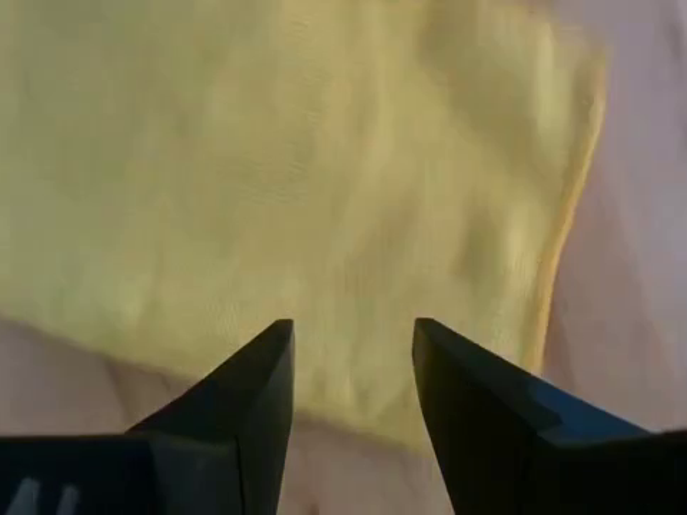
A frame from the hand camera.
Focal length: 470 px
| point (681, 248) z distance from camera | 0.160 metres |
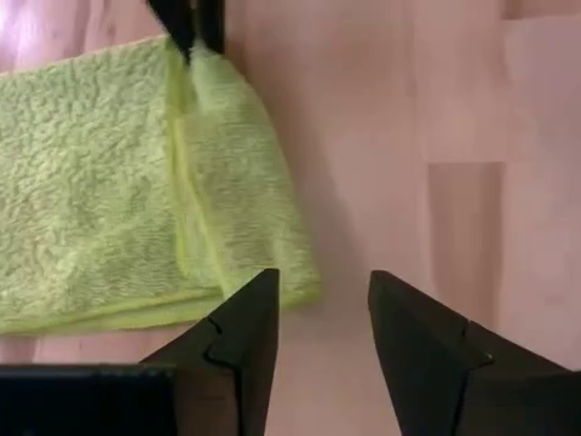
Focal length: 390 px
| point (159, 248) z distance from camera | 0.178 metres |
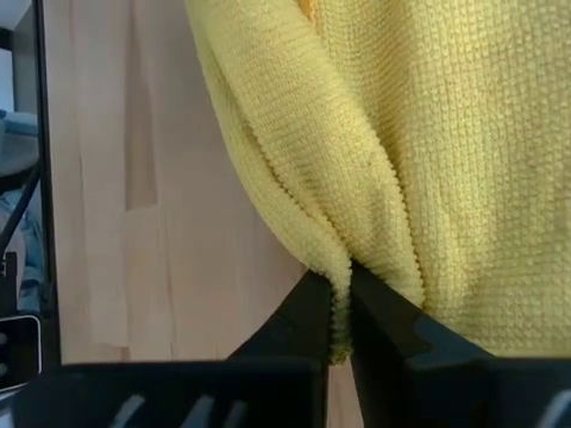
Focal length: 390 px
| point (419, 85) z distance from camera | 0.091 metres |
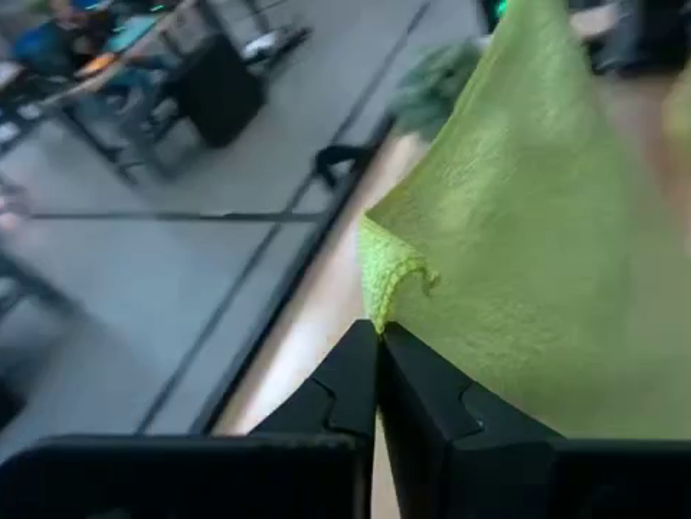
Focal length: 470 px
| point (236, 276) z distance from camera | 2.325 metres |
